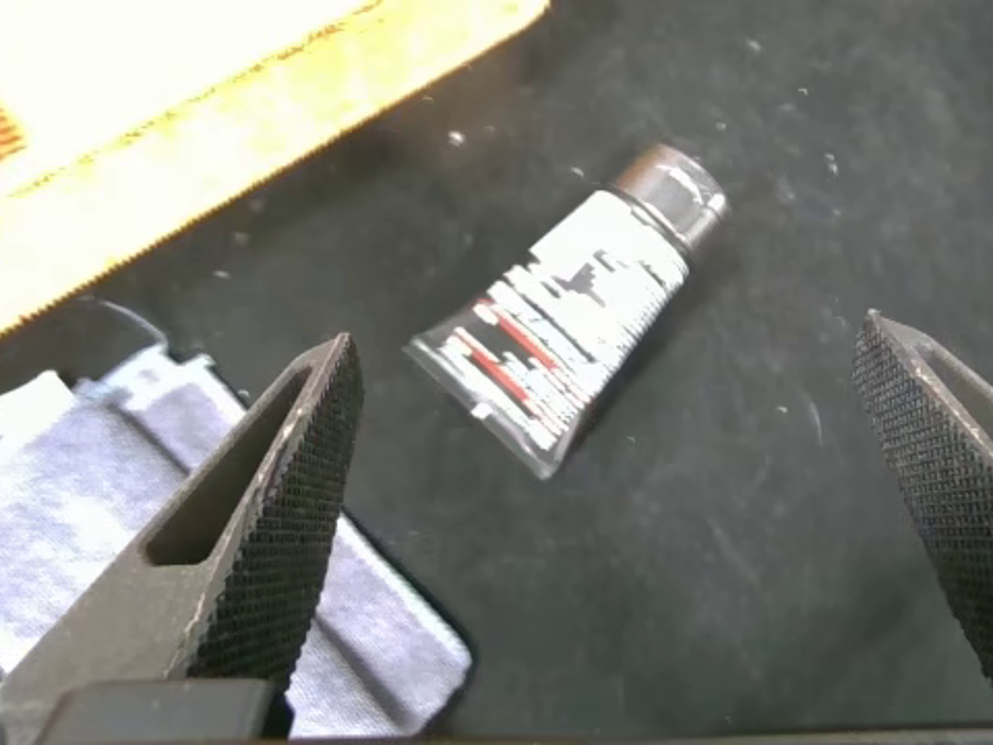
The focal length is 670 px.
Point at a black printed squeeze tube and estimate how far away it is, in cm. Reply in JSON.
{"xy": [522, 354], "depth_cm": 26.2}
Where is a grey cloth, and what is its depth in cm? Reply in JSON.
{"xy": [25, 518], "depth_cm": 21.9}
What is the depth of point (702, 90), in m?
0.319
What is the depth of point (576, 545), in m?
0.257
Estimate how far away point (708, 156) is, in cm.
31.0
